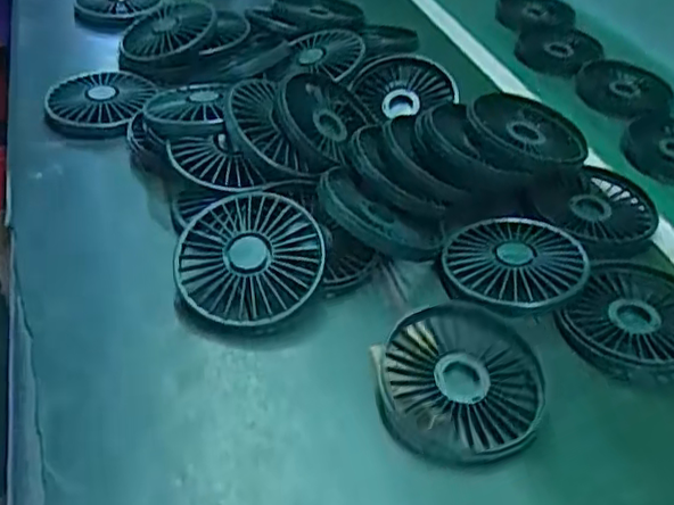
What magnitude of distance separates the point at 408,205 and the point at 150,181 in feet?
0.611

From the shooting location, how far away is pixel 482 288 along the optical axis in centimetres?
42.8

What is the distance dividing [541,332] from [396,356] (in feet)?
0.298

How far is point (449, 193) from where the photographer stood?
48.3 centimetres

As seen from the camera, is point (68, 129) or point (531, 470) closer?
point (531, 470)

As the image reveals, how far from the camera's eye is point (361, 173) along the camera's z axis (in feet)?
1.533

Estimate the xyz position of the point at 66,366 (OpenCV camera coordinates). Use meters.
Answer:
(-0.146, 0.062, 0.384)

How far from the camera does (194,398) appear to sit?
1.196ft

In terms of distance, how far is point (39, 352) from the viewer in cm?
38.8

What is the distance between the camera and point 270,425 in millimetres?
360

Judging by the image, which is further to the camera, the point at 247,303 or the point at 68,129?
the point at 68,129

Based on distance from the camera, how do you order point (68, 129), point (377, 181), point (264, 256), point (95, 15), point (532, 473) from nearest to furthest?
1. point (532, 473)
2. point (264, 256)
3. point (377, 181)
4. point (68, 129)
5. point (95, 15)

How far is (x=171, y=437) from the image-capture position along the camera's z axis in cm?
34.5

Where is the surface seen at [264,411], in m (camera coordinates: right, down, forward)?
(-0.037, 0.082, 0.365)

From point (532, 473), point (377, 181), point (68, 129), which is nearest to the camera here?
point (532, 473)

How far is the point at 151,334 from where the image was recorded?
40.2cm

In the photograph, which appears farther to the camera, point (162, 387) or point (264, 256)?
point (264, 256)

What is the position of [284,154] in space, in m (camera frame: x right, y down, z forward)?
(-0.037, -0.068, 0.490)

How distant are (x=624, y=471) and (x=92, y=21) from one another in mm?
597

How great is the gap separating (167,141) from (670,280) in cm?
34.5

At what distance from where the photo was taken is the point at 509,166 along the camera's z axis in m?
0.488

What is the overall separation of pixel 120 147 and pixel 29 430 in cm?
25.4

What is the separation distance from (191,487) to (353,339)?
0.124 metres
